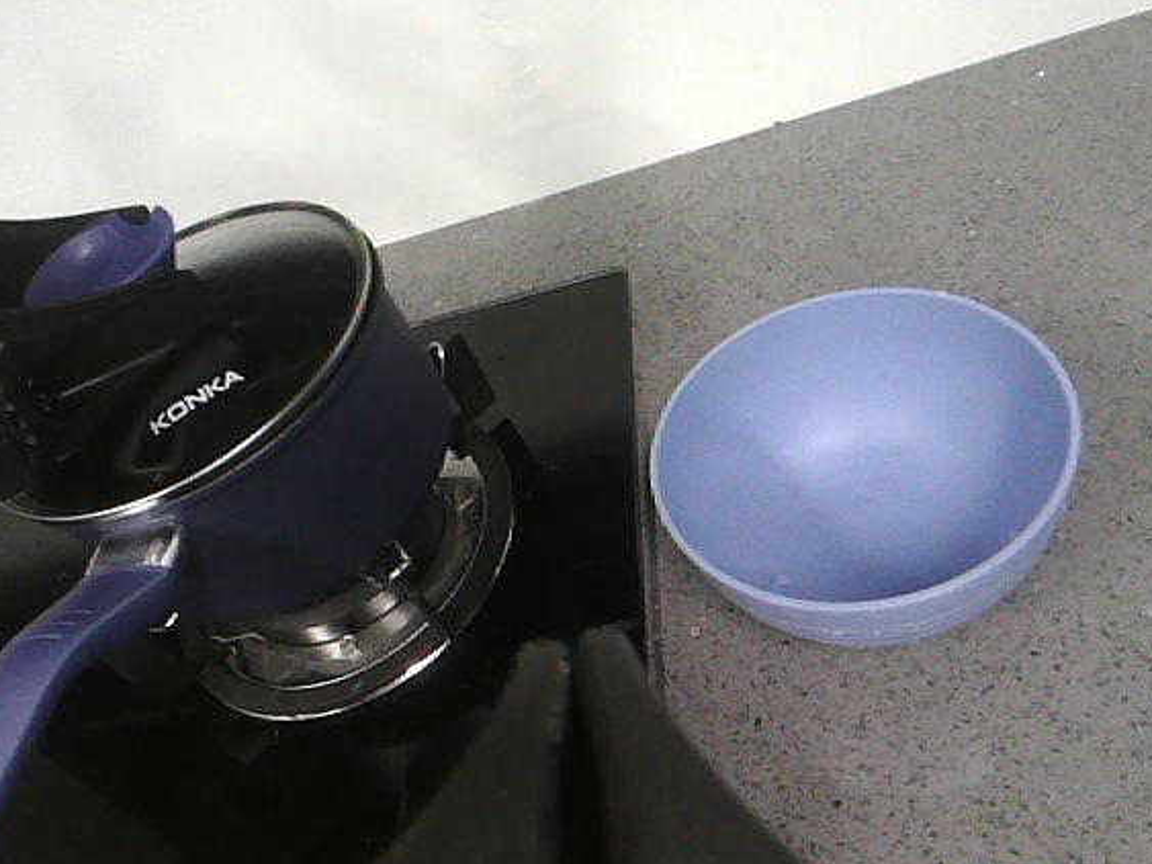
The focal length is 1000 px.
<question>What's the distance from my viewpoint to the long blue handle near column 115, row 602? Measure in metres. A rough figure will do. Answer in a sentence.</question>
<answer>The long blue handle near column 115, row 602 lies at roughly 0.33 metres from the camera.</answer>
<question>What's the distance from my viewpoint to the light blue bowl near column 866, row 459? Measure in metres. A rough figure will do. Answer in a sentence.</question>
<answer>The light blue bowl near column 866, row 459 lies at roughly 0.43 metres from the camera.</answer>
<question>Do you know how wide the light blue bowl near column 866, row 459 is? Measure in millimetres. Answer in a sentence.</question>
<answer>To fit around the light blue bowl near column 866, row 459, the fingers should spread 149 millimetres.</answer>
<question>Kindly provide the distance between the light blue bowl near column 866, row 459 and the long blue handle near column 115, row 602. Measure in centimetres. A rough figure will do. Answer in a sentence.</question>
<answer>Going straight from the light blue bowl near column 866, row 459 to the long blue handle near column 115, row 602 covers 30 centimetres.</answer>
